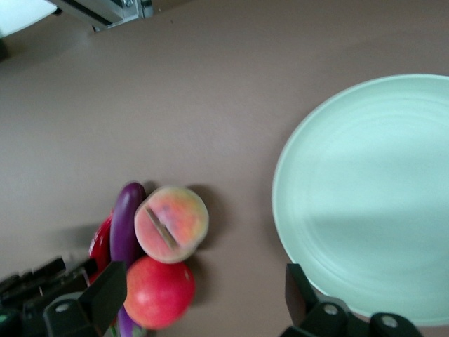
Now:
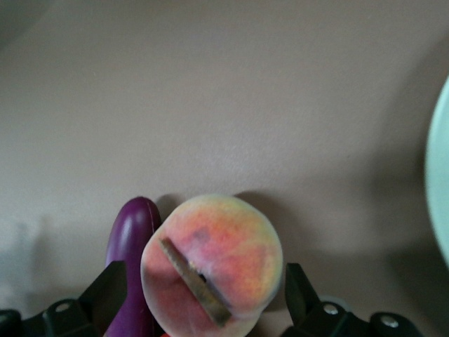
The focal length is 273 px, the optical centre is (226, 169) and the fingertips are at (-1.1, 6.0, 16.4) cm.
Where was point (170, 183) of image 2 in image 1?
[152, 174]
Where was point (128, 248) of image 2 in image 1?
[127, 210]
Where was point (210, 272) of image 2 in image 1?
[169, 225]
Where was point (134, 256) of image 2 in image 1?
[130, 214]
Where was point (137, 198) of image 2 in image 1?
[133, 183]
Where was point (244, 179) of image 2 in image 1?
[195, 176]
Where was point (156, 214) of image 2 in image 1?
[143, 192]
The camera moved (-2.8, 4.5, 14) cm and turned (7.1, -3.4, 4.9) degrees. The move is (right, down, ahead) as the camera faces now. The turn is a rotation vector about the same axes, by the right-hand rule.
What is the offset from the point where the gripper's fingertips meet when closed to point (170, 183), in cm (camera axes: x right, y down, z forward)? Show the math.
Match in image 1: (152, 174)
Lens distortion: small
Corrected for the turn = (152, 174) rotated by (-7.1, 3.4, -4.9) degrees = (171, 213)
Parallax in y = 213 - 183 = 30 px
Pixels from centre = 213 - 169 = 44 px
Depth = (focal length * move down - pixels from centre * move ahead) / parallax = (273 * 4.5 - 44 * 14) / 30 = (1228.5 - 616) / 30 = 612.5 / 30 = 20.4 cm
Right of the camera = (x - centre x) * depth / focal length = (170 - 226) * 20.4 / 273 = -4.2 cm
Down from the camera = (y - centre y) * depth / focal length = (183 - 169) * 20.4 / 273 = 1.0 cm
From the fingertips = (right, down, depth) - fingertips = (-4.2, 1.0, 20.4) - (-1.1, 6.0, 16.4) = (-3.1, -5.0, 4.0) cm
Is that point where the fingertips would close? no
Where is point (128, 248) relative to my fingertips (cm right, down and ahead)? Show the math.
Match in image 1: (127, 210)
Lens distortion: small
Corrected for the turn = (127, 210) rotated by (-7.1, 3.4, -4.9) degrees = (148, 252)
Parallax in x = 148 - 128 = 20 px
Pixels from centre = 148 - 226 = -78 px
Depth = (focal length * move right - pixels from centre * move ahead) / parallax = (273 * (-2.8) - (-78) * 14) / 20 = (-764.4 - (-1092)) / 20 = 327.6 / 20 = 16.4 cm
Right of the camera = (x - centre x) * depth / focal length = (128 - 226) * 16.4 / 273 = -5.9 cm
Down from the camera = (y - centre y) * depth / focal length = (248 - 169) * 16.4 / 273 = 4.7 cm
From the fingertips = (right, down, depth) - fingertips = (-5.9, 4.7, 16.4) - (-1.1, 6.0, 16.4) = (-4.8, -1.3, 0.0) cm
Is that point where the fingertips would close? maybe
